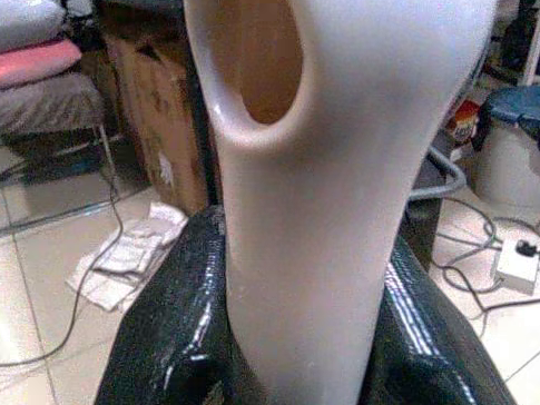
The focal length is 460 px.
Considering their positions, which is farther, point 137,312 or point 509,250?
point 509,250

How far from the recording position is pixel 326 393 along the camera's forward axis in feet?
0.207

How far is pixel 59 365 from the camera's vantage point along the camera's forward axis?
2.941ft

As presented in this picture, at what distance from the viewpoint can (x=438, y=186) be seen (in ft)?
2.695

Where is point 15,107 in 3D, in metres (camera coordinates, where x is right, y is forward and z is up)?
(-0.662, 1.129, 0.247)

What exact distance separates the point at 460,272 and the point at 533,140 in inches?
14.57

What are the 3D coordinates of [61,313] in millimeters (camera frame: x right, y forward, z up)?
(-468, 1004, -249)

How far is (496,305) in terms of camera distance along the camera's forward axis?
0.985 metres

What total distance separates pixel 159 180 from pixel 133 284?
35.3cm

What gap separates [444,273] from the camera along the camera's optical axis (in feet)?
3.478

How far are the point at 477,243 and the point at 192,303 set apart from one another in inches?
47.26

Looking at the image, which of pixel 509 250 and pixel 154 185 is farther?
pixel 154 185

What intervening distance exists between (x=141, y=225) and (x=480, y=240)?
0.836 metres

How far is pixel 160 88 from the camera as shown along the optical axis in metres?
1.011

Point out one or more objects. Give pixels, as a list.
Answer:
- cream broom handle (331,193)

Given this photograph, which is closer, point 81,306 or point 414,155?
point 414,155

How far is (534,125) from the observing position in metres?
1.098

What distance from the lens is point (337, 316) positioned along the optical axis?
57 millimetres
